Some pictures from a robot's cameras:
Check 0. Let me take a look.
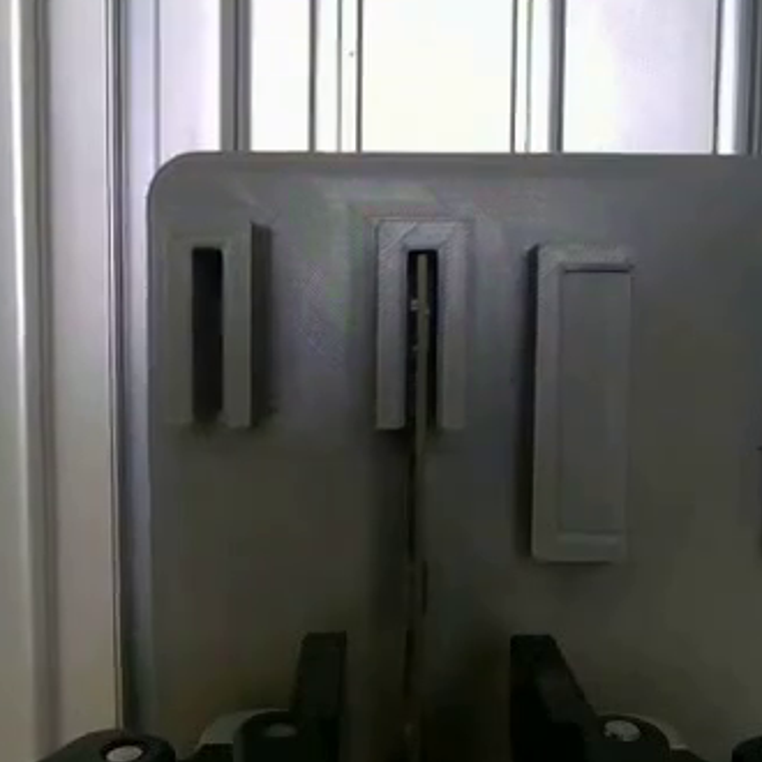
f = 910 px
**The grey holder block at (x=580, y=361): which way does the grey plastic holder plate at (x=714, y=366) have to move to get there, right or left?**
left

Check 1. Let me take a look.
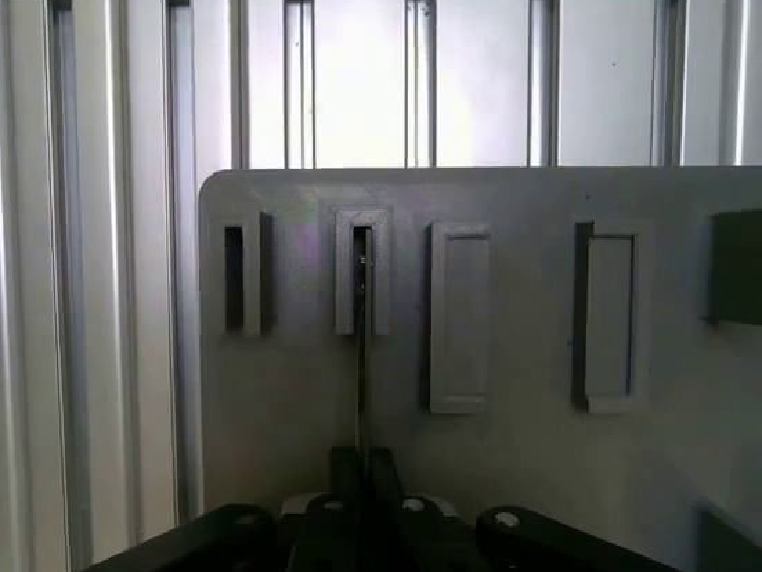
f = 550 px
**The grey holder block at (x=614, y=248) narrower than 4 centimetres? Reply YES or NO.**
YES.

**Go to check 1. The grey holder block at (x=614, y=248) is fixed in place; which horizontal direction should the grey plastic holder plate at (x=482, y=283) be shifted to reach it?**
right

